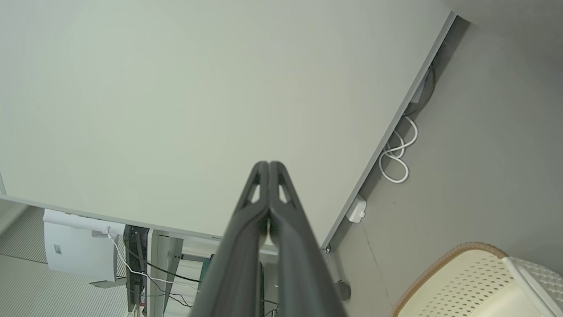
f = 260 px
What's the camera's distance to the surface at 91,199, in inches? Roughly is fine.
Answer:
Depth: 34 in.
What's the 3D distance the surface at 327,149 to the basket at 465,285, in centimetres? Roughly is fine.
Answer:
Around 47 cm, point to point.
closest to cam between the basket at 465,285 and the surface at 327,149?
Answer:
The basket at 465,285 sits closer.
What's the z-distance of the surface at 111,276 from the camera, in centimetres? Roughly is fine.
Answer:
Estimated at 115 cm.
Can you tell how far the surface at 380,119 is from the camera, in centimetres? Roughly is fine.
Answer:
It's roughly 77 cm from the lens.
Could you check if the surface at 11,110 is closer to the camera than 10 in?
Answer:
No
